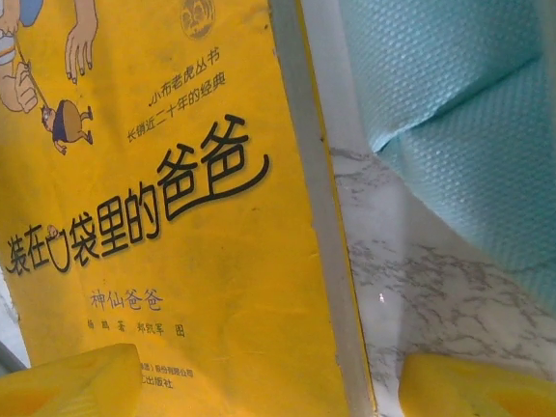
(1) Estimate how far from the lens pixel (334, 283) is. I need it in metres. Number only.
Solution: 0.083
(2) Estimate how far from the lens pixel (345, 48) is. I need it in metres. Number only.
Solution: 0.084
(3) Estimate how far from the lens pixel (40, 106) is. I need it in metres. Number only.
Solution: 0.117
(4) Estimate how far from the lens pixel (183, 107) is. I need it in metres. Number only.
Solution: 0.088
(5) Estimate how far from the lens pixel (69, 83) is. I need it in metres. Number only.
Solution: 0.107
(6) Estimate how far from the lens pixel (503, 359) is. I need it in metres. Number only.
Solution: 0.080
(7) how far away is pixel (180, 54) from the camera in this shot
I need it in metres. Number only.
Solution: 0.086
